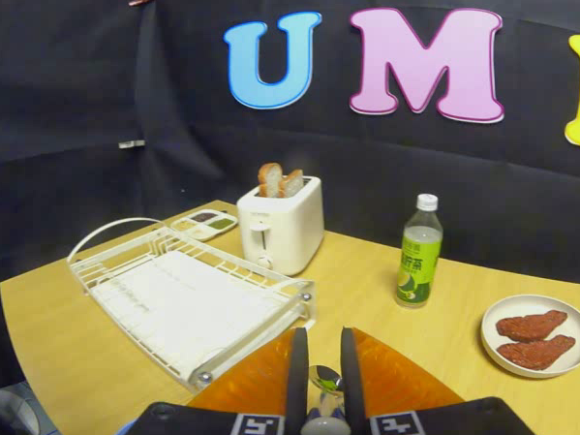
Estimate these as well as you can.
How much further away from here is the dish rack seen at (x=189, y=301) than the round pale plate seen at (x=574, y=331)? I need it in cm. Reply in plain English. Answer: Around 21.3 centimeters deeper.
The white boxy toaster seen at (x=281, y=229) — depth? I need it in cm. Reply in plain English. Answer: Somewhere near 53.9 centimeters.
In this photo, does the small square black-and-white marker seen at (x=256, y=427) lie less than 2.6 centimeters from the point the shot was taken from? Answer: Nope.
